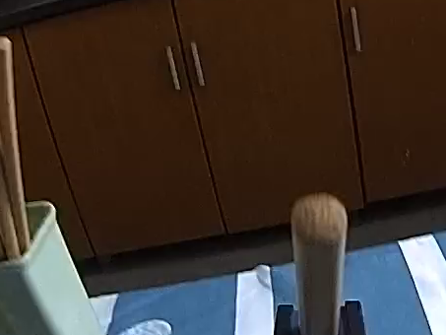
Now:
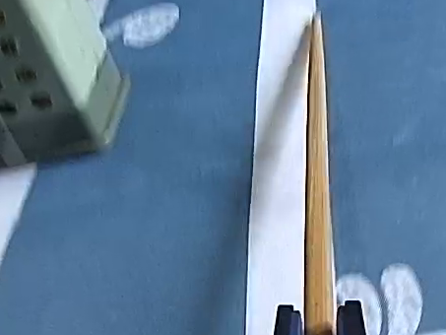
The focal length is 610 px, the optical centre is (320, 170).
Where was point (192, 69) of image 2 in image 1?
out of view
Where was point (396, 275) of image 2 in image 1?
out of view
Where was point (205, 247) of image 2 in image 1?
out of view
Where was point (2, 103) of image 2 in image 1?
out of view
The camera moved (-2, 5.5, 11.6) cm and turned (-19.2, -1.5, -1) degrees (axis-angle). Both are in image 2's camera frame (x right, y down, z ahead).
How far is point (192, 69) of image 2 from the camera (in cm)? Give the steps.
In image 1: out of view, so can't triangulate
Depth by eye ≈ 28.5 cm
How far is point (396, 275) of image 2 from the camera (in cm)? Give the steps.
In image 1: out of view, so can't triangulate
Depth by eye ≈ 18.6 cm
